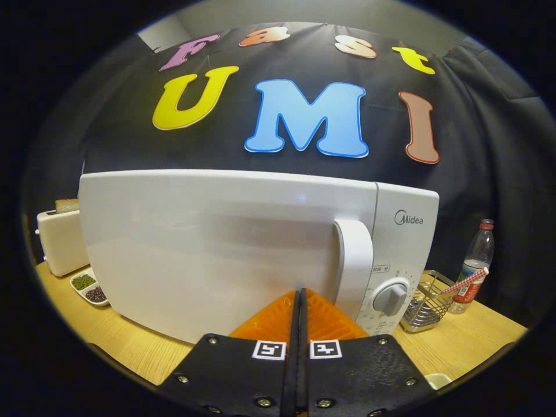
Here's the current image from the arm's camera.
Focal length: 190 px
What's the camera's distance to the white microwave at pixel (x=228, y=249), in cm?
12.6 cm
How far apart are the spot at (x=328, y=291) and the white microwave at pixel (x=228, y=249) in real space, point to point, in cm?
8.2 cm
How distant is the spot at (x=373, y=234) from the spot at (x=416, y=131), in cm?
55.0 cm
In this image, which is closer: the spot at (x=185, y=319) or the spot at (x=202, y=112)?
The spot at (x=185, y=319)
